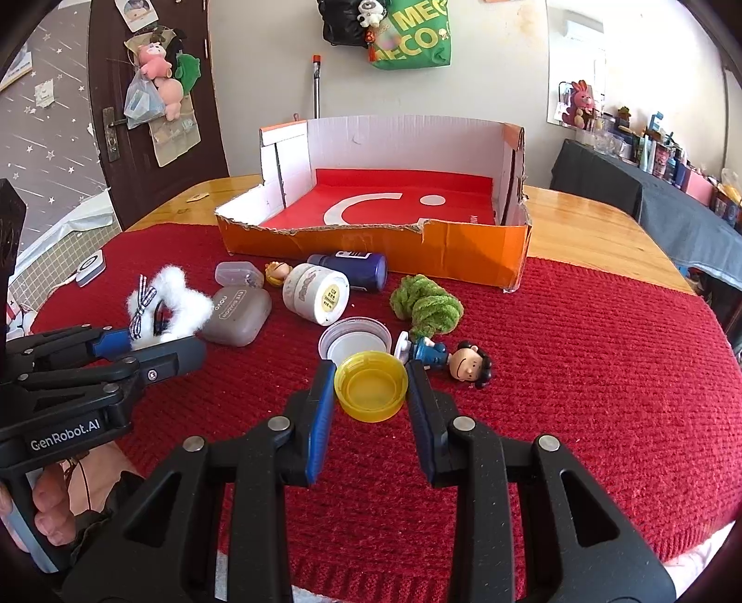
Comparing the purple bottle seen at (354, 269) and the grey case seen at (239, 318), the smaller distance from the camera belongs to the grey case.
From the camera's viewpoint, the closer of the white jar seen at (315, 294) and the big-headed figurine seen at (452, 362) is the big-headed figurine.
A gripper closing on the white jar seen at (315, 294) needs an opening of about 4.4 cm.
A straight line from the white jar seen at (315, 294) to the grey case seen at (239, 318) would be 5.4 cm long.
The z-distance from the camera to the green chenille twist seen at (427, 304) is 15.6 cm.
